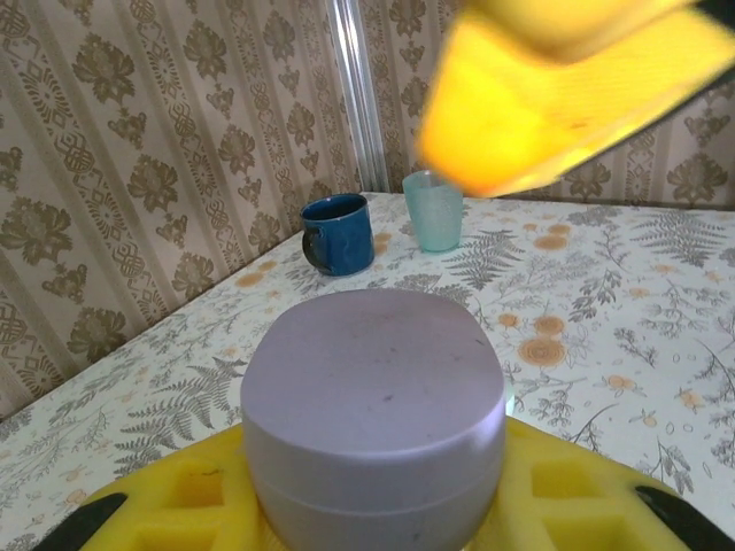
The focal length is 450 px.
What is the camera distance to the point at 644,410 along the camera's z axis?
328 mm

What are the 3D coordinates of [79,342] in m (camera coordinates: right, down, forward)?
(-0.342, 0.078, 0.519)

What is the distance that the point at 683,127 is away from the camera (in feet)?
1.938

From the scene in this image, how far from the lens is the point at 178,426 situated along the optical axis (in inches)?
15.85

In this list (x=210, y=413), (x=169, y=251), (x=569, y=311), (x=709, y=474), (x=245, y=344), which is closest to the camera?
(x=709, y=474)

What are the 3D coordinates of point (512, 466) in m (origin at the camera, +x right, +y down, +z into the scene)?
(0.020, 0.027, 0.064)

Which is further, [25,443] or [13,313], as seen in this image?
[13,313]

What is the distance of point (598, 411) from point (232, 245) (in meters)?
0.534

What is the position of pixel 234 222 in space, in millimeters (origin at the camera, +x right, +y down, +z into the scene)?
(-206, -82, 673)

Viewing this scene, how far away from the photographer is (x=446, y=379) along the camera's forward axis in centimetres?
6.1

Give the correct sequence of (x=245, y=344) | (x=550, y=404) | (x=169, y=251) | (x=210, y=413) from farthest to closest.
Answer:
(x=169, y=251), (x=245, y=344), (x=210, y=413), (x=550, y=404)

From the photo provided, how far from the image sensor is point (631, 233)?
0.558 m

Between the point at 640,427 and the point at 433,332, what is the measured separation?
0.320 metres

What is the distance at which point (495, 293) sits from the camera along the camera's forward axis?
0.498 metres

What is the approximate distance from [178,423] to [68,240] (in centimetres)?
25.5

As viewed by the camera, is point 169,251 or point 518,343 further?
point 169,251

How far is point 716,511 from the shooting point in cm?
26.0

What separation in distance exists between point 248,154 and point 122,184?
198 millimetres

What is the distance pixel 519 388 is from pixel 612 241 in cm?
28.6

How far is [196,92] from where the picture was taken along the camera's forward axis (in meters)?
0.594

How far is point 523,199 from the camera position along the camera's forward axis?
746mm

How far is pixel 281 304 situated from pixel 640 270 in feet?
1.359

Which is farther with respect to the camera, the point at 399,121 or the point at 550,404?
the point at 399,121
